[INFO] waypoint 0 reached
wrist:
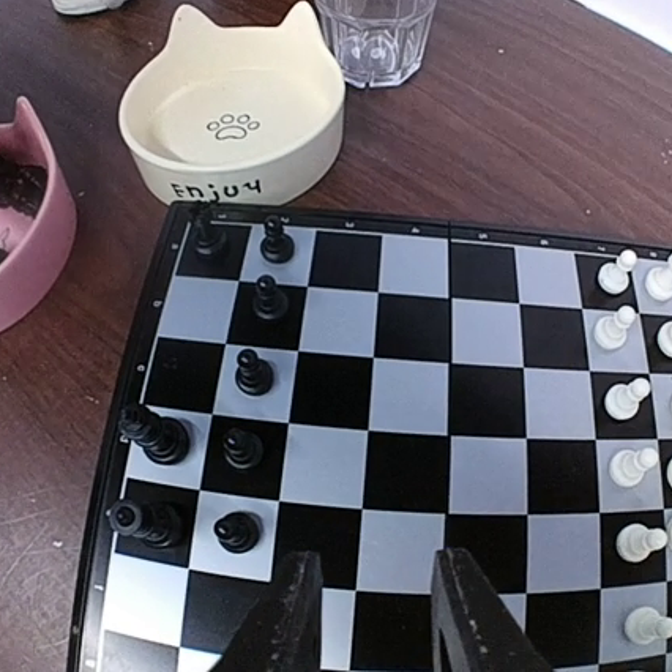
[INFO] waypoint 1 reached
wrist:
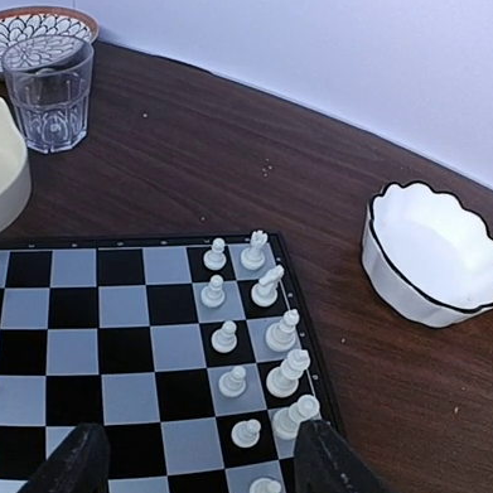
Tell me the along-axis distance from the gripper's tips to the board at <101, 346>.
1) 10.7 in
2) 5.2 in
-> 2)
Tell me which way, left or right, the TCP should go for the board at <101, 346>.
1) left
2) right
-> 1)
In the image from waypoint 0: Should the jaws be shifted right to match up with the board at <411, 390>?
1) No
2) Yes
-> 2)
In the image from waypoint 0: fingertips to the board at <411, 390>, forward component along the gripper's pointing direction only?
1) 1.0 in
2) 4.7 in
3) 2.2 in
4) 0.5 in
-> 2)
